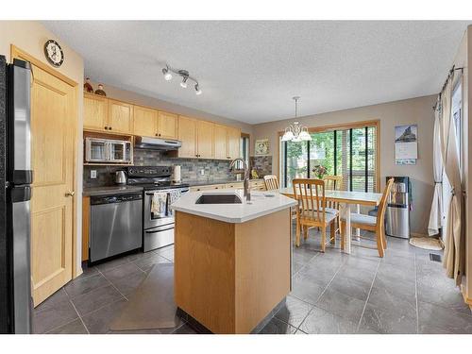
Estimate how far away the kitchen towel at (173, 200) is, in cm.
311.5
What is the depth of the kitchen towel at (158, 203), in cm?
295.9
